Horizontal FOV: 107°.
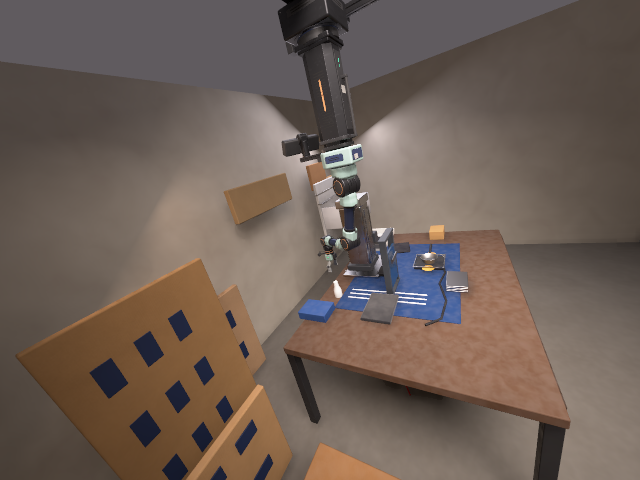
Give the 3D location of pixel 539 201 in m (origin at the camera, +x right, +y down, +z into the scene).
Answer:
(2.825, -0.496, 3.079)

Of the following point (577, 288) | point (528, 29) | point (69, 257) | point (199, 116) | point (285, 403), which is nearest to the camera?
point (69, 257)

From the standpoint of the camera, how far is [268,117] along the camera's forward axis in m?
2.892

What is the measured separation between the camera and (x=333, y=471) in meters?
1.104

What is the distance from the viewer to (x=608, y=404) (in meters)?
1.462

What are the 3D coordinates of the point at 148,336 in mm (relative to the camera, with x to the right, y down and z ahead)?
(-952, 536, 1328)

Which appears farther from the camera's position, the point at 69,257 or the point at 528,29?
the point at 528,29

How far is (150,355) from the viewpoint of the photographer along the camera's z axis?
1334mm

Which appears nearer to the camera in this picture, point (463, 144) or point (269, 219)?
point (269, 219)

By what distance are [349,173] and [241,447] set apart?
150.7cm

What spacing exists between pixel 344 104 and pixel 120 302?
1.486 metres

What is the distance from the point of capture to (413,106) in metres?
3.290

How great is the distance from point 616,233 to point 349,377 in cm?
362.8

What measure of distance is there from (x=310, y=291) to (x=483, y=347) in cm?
250.5

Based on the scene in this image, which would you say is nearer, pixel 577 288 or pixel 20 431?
pixel 20 431

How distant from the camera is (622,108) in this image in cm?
247.2

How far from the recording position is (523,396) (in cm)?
94.5

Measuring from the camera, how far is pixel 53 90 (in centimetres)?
135.7

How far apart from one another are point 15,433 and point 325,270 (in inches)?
127.67

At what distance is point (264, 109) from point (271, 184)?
98.3 centimetres

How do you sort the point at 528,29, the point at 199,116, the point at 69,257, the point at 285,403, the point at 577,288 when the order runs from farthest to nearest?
the point at 528,29 → the point at 577,288 → the point at 199,116 → the point at 285,403 → the point at 69,257

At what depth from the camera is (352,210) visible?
4.362ft

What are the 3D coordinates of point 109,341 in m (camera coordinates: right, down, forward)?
(-1.042, 0.502, 1.184)
